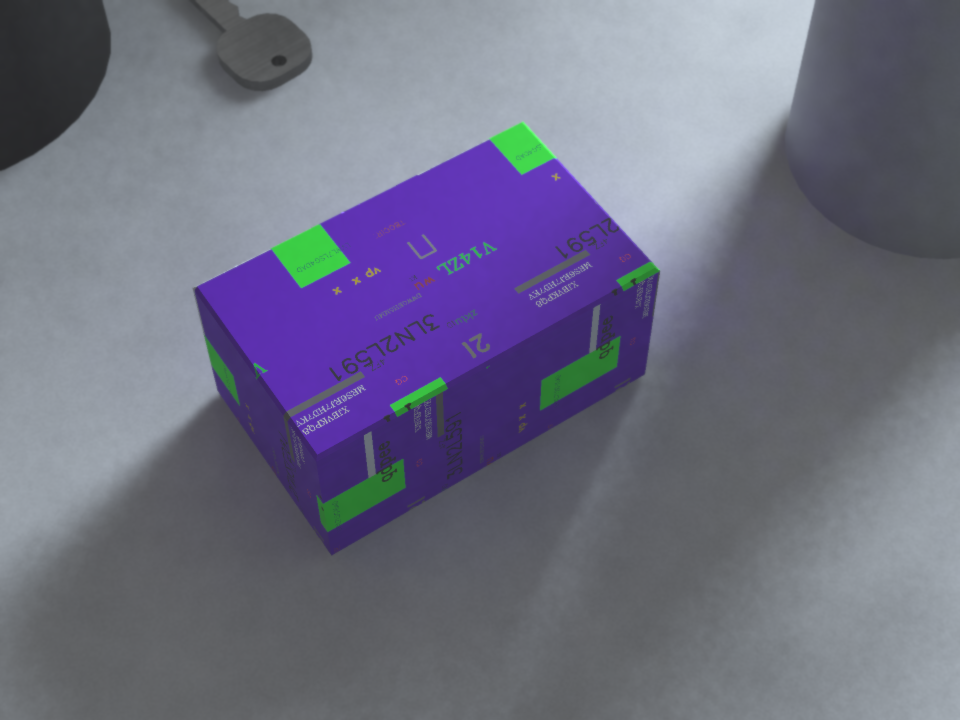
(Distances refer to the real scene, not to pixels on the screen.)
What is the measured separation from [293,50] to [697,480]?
0.155m

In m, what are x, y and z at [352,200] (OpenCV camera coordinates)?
(-0.030, -0.038, 0.393)

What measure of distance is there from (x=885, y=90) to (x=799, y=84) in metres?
0.039

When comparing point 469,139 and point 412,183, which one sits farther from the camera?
point 469,139

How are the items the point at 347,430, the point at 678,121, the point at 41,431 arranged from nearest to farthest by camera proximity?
1. the point at 347,430
2. the point at 41,431
3. the point at 678,121

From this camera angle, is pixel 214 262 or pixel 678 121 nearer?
pixel 214 262

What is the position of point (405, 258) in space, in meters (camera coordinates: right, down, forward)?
(-0.015, -0.021, 0.333)

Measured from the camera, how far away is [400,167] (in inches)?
15.69

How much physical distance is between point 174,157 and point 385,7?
0.236ft

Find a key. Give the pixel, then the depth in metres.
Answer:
(257, 46), 0.417 metres

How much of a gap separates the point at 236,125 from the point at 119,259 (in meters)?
0.048

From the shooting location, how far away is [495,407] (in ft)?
1.093

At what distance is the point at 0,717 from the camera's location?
0.319 metres

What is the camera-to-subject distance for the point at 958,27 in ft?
1.067

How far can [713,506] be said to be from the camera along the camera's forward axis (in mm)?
345

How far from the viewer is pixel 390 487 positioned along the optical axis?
0.332 m

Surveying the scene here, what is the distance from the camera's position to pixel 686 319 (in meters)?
0.373

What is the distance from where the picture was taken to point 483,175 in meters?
0.345
